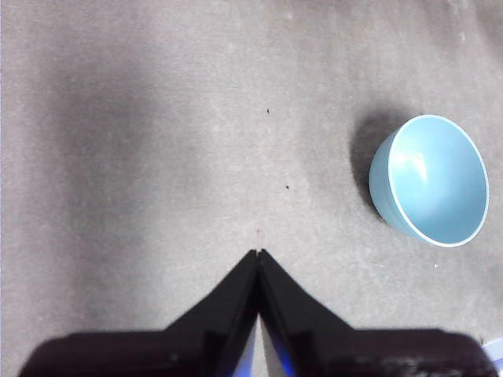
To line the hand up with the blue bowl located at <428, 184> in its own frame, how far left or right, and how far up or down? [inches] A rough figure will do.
In gripper coordinates, pointing the fingers straight at the blue bowl located at <428, 184> calls for a shift of 7 inches right and 2 inches down.
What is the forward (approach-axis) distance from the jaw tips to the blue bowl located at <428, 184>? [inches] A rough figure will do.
In the gripper's forward direction, the gap from the tips to the blue bowl located at <428, 184> measures 9 inches.
